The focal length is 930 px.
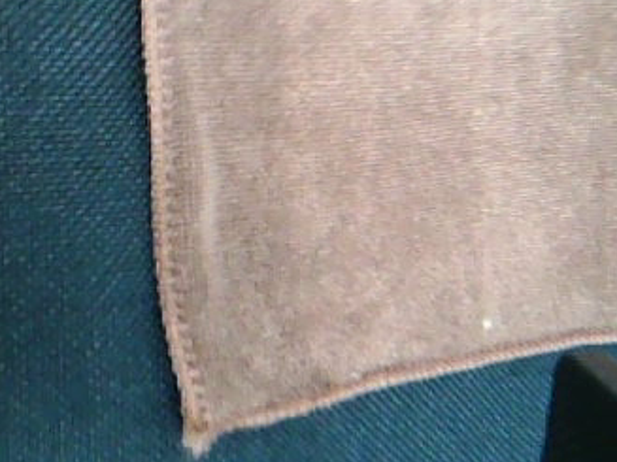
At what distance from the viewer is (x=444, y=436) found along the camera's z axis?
0.777 ft

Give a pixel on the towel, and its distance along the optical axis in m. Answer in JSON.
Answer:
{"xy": [459, 72], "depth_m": 0.227}

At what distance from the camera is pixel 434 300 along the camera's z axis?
229 millimetres

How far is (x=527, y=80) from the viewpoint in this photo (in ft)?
0.793

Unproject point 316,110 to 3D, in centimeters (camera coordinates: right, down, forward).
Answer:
(0.2, -2.6, 20.0)

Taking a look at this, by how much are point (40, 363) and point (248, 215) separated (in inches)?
2.00

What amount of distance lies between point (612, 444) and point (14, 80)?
0.110 meters

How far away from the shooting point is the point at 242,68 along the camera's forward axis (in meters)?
0.187

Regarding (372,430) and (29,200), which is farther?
(372,430)

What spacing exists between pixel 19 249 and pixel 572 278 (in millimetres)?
156

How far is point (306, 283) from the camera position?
0.668 feet

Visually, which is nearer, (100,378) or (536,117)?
(100,378)

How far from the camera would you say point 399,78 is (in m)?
0.214

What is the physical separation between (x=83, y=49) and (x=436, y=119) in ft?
0.304

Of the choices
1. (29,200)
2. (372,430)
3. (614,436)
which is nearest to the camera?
(614,436)

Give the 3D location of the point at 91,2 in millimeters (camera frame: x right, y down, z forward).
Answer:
(-39, -41, 165)

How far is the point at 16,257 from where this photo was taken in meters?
0.163

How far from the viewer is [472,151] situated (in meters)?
0.233
